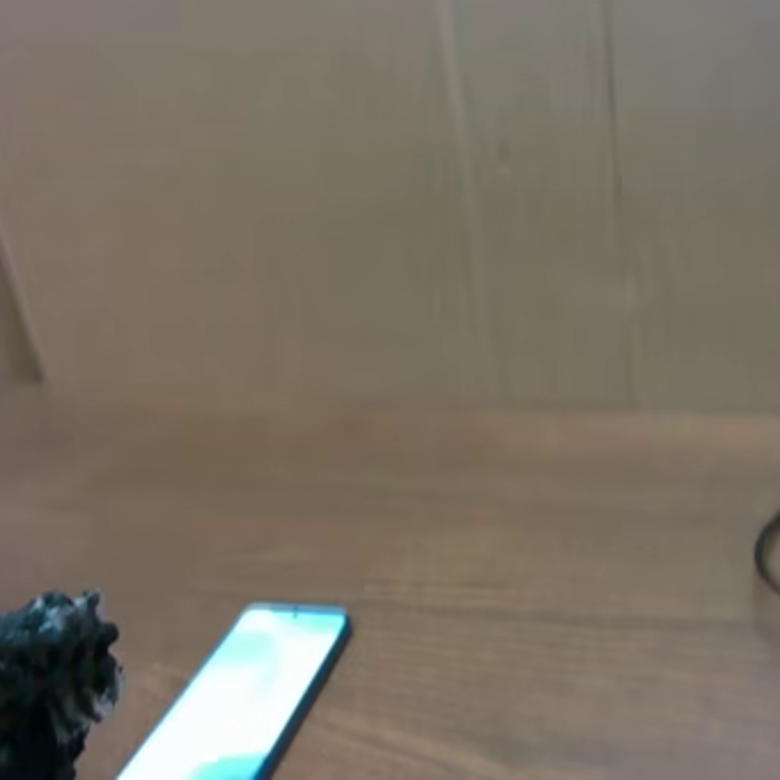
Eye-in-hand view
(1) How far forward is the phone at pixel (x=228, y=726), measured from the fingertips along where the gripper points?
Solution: 197 millimeters
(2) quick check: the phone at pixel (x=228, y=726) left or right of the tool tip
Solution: left
